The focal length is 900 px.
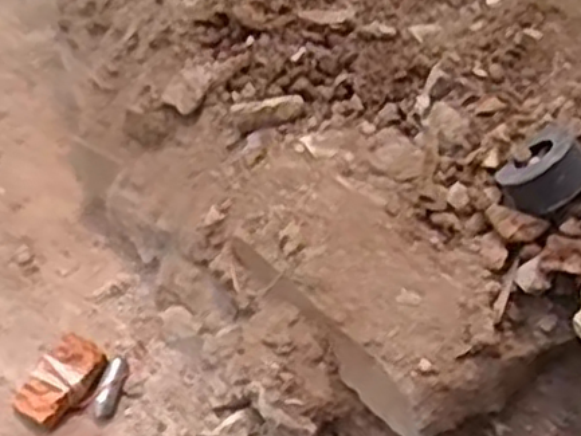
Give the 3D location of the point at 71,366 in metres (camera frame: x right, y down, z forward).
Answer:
(-0.244, 0.168, 1.019)

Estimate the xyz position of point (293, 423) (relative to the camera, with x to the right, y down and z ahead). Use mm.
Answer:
(3, 210, 915)

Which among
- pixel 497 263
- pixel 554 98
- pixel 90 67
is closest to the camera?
pixel 497 263

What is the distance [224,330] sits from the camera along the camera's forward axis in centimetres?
99.2

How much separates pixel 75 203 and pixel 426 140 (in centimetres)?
52.9

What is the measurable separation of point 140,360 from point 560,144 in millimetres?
532

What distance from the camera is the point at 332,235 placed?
0.91 meters

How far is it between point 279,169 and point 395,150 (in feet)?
0.42

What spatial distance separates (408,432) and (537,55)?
0.44 m

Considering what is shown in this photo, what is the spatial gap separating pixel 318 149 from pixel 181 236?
187 mm

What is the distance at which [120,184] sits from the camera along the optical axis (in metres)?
1.13

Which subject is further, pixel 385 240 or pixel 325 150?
pixel 325 150

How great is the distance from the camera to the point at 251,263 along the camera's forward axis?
960 millimetres

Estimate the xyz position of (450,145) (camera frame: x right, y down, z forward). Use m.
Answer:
(0.168, -0.076, 0.942)

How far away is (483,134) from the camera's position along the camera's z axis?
3.043 ft

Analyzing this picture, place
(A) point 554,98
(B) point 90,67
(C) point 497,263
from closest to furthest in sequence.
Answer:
(C) point 497,263 < (A) point 554,98 < (B) point 90,67

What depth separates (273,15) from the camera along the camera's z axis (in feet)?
3.55

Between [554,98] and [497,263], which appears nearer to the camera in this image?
[497,263]

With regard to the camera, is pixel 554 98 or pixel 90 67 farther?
pixel 90 67

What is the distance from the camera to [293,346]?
3.018 feet

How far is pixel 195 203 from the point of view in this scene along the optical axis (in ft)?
3.40

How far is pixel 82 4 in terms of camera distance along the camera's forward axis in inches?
50.23

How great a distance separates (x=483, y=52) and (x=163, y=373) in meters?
0.51
